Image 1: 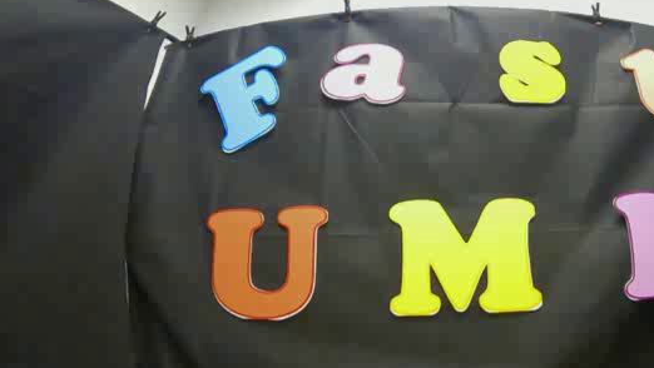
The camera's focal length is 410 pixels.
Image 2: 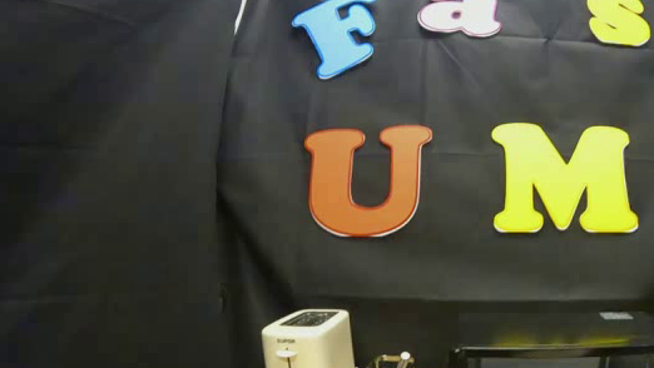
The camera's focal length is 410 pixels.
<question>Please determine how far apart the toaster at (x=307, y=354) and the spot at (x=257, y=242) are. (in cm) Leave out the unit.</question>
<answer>45.7</answer>
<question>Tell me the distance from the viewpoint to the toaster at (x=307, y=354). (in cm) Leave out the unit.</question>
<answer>62.4</answer>
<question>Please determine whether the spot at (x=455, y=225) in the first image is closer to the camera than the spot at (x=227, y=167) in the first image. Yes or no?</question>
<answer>yes</answer>
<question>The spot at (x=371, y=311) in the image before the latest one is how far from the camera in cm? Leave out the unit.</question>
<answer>86.3</answer>
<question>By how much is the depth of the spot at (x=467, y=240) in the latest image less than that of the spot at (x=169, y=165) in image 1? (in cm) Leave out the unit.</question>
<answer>24.1</answer>
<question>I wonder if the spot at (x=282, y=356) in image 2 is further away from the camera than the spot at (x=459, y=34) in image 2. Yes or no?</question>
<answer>no</answer>
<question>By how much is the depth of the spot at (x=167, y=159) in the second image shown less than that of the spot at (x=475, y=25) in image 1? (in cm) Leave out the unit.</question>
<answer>15.4</answer>
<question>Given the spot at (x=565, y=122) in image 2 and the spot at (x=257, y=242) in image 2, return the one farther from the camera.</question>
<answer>spot at (x=257, y=242) in image 2</answer>
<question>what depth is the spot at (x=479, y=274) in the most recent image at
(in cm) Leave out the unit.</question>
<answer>82.4</answer>
